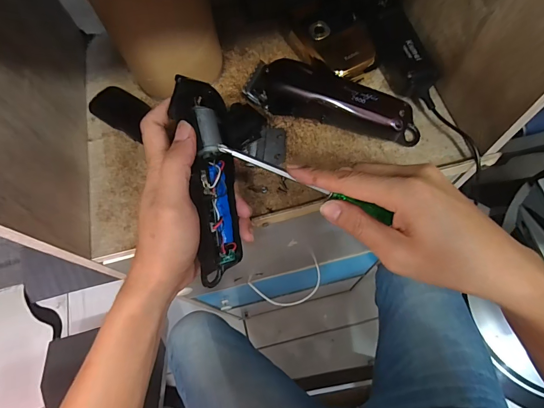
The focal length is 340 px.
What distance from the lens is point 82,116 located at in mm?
370

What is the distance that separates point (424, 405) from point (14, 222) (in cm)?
55.6

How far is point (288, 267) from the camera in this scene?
596 mm

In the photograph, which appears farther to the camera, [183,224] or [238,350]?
[238,350]

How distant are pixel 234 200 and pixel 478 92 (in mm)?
238

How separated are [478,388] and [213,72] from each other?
579mm

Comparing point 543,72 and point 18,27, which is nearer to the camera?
point 543,72

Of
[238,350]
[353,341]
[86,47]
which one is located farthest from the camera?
[353,341]

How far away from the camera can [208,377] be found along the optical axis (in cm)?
57.7

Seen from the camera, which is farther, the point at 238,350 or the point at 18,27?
the point at 238,350

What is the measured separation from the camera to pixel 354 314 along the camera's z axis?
111.2 cm

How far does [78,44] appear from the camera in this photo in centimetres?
40.6

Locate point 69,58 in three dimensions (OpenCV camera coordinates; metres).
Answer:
(-0.223, -0.160, 0.372)

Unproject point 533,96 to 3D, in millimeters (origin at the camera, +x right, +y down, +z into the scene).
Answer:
(189, -78, 244)

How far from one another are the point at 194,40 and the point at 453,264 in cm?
29.8

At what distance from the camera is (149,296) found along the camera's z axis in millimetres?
258

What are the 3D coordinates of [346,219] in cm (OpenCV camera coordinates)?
(5.8, 1.2, 26.5)

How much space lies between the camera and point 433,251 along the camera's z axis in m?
0.23

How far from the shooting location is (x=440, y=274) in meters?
0.23

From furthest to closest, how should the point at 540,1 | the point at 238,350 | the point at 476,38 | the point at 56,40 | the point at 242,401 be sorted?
1. the point at 238,350
2. the point at 242,401
3. the point at 56,40
4. the point at 476,38
5. the point at 540,1

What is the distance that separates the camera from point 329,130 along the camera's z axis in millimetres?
353

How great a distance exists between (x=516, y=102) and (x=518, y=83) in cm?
1.5

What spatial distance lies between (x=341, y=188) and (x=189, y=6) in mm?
218
